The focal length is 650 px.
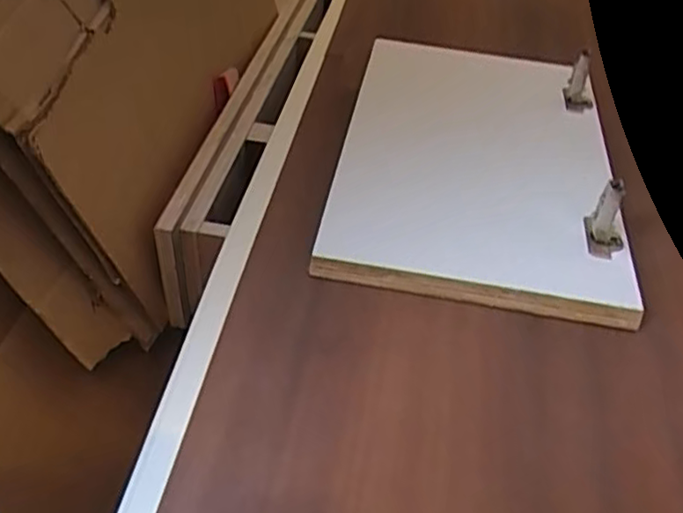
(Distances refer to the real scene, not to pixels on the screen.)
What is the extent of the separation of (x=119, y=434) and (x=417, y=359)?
0.36 metres

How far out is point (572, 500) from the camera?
505mm

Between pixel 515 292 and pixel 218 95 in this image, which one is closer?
pixel 515 292

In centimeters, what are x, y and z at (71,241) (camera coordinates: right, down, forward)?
(-25.1, -1.4, 60.5)

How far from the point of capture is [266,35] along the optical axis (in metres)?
0.99

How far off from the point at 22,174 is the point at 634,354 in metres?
0.56

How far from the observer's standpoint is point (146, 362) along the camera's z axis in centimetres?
71.7

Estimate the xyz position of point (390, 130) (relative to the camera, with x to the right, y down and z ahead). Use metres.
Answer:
(0.061, -0.158, 0.810)

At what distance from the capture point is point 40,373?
661mm

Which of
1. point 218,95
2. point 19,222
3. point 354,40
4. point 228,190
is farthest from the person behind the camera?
point 354,40

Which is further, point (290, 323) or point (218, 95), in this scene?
point (218, 95)

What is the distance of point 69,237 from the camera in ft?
1.97

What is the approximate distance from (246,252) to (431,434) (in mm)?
264

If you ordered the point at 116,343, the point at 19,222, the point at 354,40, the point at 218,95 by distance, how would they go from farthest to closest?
the point at 354,40, the point at 218,95, the point at 116,343, the point at 19,222

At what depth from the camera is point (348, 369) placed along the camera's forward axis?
57.1 cm

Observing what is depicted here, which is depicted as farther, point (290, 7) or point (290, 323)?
point (290, 7)

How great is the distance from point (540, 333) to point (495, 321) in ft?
0.14

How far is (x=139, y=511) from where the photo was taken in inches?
18.94

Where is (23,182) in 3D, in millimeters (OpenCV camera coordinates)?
(-268, -63, 546)

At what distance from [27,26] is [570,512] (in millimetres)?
587

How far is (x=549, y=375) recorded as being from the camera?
22.85 inches

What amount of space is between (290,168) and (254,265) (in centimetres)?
17.2

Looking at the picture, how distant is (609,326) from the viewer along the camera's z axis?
61.8 centimetres
